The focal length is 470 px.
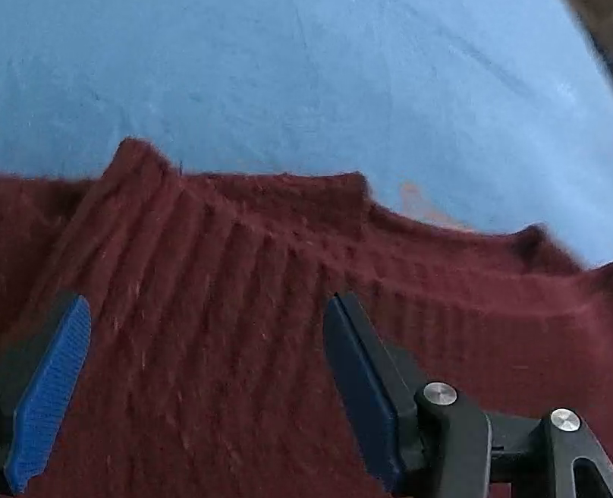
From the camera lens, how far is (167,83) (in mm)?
263

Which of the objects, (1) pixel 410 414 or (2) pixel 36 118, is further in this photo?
(2) pixel 36 118

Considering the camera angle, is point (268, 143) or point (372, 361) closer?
point (372, 361)

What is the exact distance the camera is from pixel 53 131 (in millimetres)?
217

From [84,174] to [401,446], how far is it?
0.206 meters

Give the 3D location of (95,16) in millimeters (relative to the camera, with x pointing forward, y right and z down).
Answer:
(254, -135, -151)

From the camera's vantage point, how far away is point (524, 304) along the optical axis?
305mm

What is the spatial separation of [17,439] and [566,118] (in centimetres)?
67.2

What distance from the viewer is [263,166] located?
274mm

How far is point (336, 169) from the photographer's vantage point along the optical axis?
0.301 m

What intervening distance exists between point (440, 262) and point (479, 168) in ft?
0.476

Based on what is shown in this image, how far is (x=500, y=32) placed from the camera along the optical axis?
55.5 cm

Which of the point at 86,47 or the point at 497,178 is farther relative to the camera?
the point at 497,178

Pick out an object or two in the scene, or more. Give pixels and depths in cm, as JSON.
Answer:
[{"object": "dark red knitted sweater", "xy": [216, 318], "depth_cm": 19.5}, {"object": "blue bed sheet", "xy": [48, 7], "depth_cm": 23.9}]

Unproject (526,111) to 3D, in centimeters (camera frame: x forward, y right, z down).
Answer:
(48.7, 26.5, -14.5)

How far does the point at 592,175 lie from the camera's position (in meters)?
0.528

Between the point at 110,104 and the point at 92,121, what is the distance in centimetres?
1.6

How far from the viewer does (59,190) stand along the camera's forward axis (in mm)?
181
